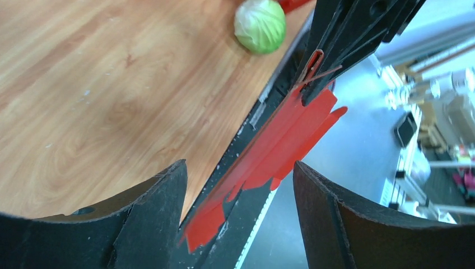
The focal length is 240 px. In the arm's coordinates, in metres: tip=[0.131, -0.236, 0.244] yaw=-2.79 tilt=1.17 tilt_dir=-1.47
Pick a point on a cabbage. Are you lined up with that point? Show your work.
Cabbage: pixel (259, 18)
Spot straight below the gripper: (154, 176)
Error right in the picture ~ 0.132 m
Error up in the picture ~ 0.264 m
Picture right, in the arm's axes = (cos(yaw), sin(yaw)) = (cos(-2.79), sin(-2.79)) = (-0.939, -0.344)
Picture up, in the arm's axes = (-sin(yaw), cos(yaw)) = (0.344, -0.939)
Move = error right * picture right + error up * picture up = 0.132 * (-0.939, -0.344) + 0.264 * (0.344, -0.939) = (-0.033, -0.293) m
New position = tip + move = (0.131, -0.236) + (-0.033, -0.293) = (0.098, -0.529) m
Distance to move = sqrt((-0.033)**2 + (-0.293)**2) = 0.295 m
Lined up (within 0.02 m)? 0.295 >= 0.02, so no
